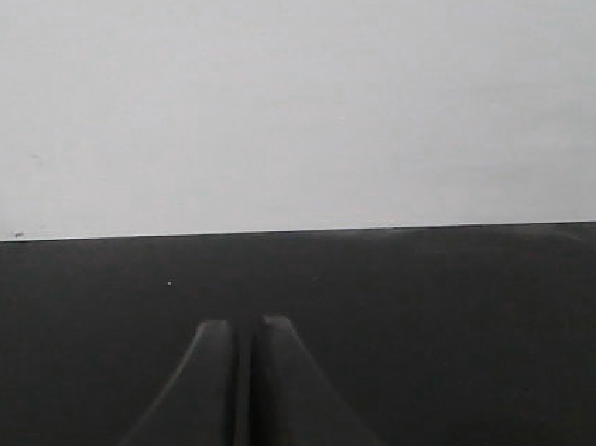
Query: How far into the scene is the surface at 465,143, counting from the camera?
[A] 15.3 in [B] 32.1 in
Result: B
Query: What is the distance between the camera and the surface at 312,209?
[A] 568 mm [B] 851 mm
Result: B
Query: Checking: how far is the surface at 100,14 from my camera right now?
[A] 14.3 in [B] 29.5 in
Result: B
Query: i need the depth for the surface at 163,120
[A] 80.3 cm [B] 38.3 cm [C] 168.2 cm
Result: A
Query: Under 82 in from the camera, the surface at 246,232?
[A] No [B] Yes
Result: B
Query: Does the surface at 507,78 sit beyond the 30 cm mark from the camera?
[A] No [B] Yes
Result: B
